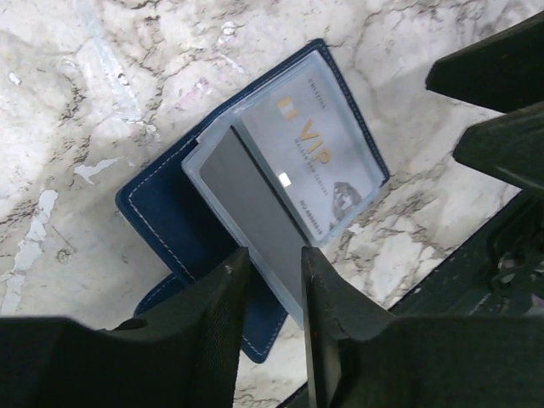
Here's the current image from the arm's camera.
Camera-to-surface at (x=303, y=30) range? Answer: 216 millimeters.
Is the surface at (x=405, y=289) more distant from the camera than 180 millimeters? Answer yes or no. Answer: yes
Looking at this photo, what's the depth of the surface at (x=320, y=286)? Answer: I'd say 97 millimeters.
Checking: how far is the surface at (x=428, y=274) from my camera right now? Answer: Estimated at 297 millimeters.
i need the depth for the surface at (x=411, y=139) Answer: 269 millimeters, roughly.
